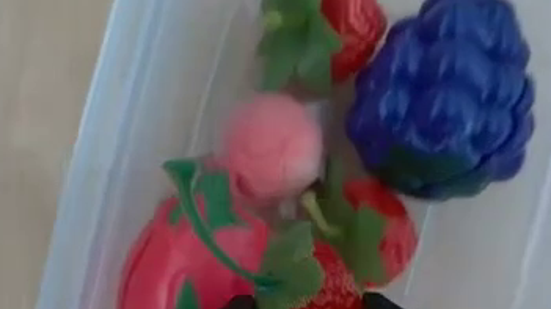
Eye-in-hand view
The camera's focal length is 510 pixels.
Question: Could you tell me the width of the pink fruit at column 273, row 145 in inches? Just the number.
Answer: 1.0

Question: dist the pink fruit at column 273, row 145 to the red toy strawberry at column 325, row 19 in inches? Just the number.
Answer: 1.4

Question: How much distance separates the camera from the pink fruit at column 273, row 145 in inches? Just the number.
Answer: 5.2

